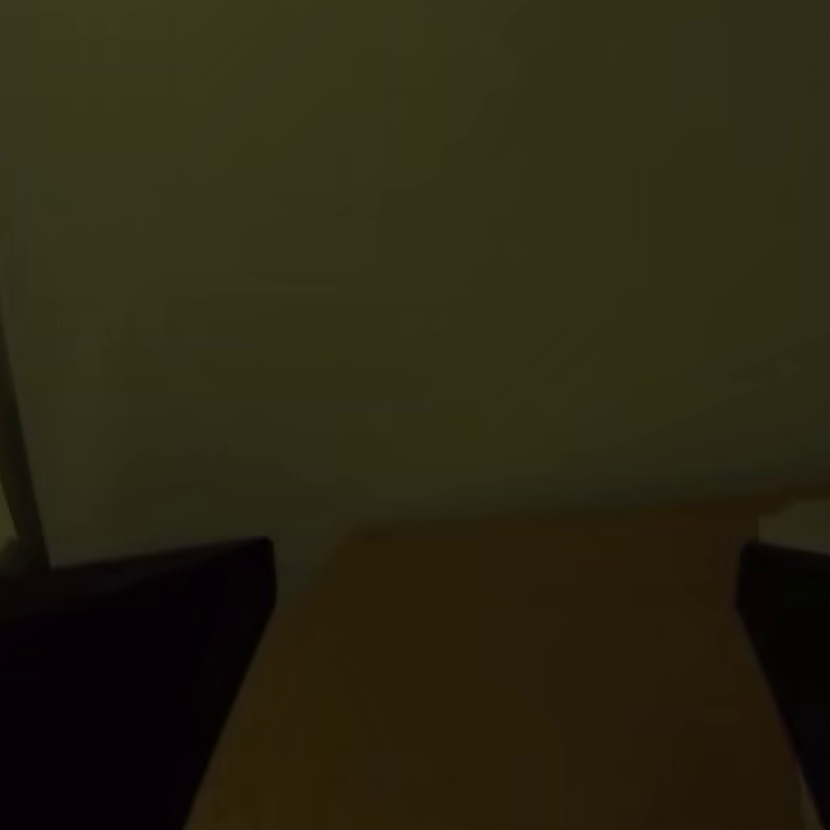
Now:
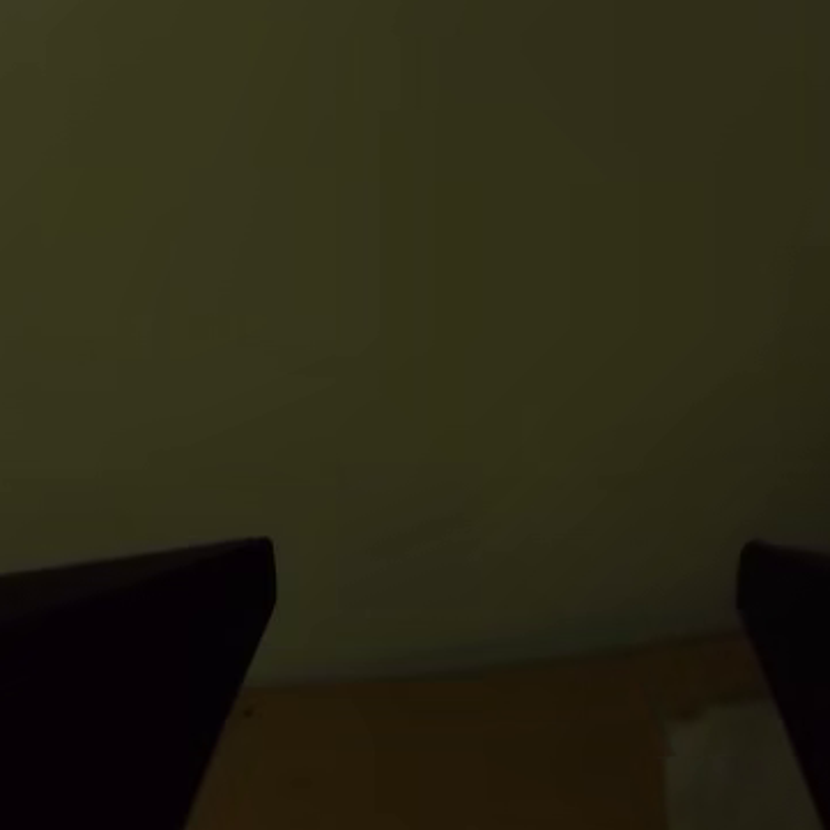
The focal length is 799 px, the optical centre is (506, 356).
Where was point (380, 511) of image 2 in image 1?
[519, 322]
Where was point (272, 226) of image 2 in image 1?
[454, 77]
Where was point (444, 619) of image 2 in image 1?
[565, 433]
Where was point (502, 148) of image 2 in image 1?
[634, 26]
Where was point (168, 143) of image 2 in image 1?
[377, 12]
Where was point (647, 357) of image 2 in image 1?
[745, 197]
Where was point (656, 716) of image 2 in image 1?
[748, 501]
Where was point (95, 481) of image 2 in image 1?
[271, 293]
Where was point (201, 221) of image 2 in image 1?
[397, 71]
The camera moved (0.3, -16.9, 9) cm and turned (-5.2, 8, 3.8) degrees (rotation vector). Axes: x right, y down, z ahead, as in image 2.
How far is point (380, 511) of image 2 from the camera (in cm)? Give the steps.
Match in image 1: (519, 322)
Lens distortion: small
Corrected for the turn = (519, 322) rotated by (5.2, -8, -3.8) degrees = (402, 251)
Parallax in y = 251 - 511 = -260 px
Pixels from centre = 251 - 356 = -105 px
Depth = (focal length * move down - pixels from centre * move ahead) / parallax = (799 * (-16.9) - (-105) * 9) / (-260) = (-13503.1 - (-945)) / (-260) = -12558.1 / (-260) = 48.3 cm
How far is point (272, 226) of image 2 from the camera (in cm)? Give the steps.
Match in image 1: (454, 77)
Lens distortion: too large to triangulate
Depth by eye: about 41.8 cm
